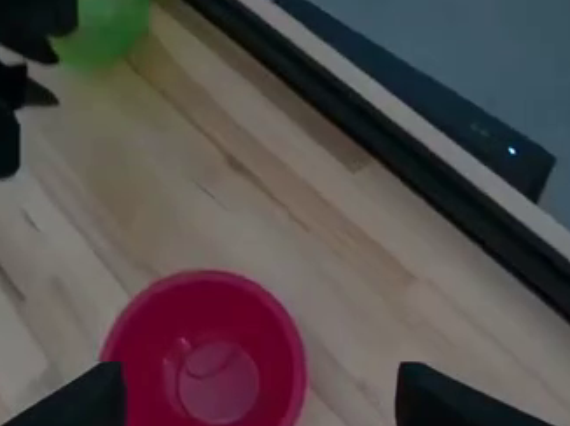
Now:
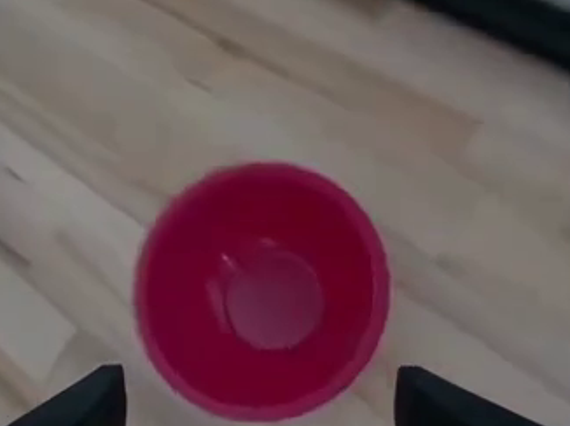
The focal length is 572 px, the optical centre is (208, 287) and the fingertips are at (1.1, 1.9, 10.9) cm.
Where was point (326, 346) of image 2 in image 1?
out of view
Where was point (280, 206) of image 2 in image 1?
[238, 311]
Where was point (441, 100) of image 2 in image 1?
[389, 251]
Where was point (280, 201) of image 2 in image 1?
[239, 308]
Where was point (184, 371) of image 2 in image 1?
out of view
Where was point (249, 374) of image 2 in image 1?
out of view
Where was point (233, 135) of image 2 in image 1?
[221, 238]
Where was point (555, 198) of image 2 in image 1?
[462, 355]
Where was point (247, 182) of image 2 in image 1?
[215, 287]
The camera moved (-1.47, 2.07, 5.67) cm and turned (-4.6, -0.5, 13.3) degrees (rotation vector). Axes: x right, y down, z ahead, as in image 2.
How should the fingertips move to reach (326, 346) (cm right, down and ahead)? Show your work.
Same point in image 1: out of view, so can't triangulate
Depth ≈ 27.3 cm
Right of the camera = (x - centre x) · depth / focal length = (326 - 208) · 27.3 / 572 = 5.6 cm
Down from the camera = (y - centre y) · depth / focal length = (346 - 287) · 27.3 / 572 = 2.8 cm
From the fingertips = (right, down, depth) - fingertips = (5.6, 2.8, 27.3) - (1.1, 1.9, 10.9) = (4.5, 0.9, 16.4) cm
Between the fingers? no
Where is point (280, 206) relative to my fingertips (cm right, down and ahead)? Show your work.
Same point in image 1: (238, 311)
Lens distortion: small
Corrected for the turn = (238, 311) rotated by (4.6, 0.5, -13.3) degrees = (242, 257)
Disparity in y = 257 - 206 = 51 px
Pixels from centre = 257 - 287 = -30 px
Depth = (focal length · move down - pixels from centre · move ahead) / disparity = (572 · 2.07 - (-30) · 5.67) / 51 = (1184.04 - (-170.1)) / 51 = 1354.14 / 51 = 26.6 cm
Right of the camera = (x - centre x) · depth / focal length = (280 - 208) · 26.6 / 572 = 3.3 cm
Down from the camera = (y - centre y) · depth / focal length = (206 - 287) · 26.6 / 572 = -3.8 cm
From the fingertips = (right, down, depth) - fingertips = (3.3, -3.8, 26.6) - (1.1, 1.9, 10.9) = (2.2, -5.7, 15.7) cm
Between the fingers? no
